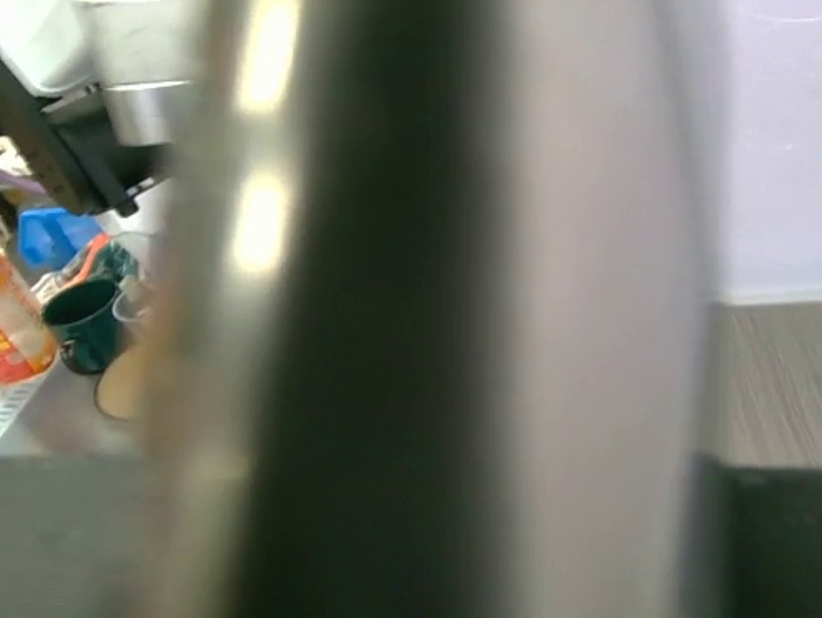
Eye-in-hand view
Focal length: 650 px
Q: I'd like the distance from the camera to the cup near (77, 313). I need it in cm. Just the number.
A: 78
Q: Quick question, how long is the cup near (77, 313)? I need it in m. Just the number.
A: 0.11
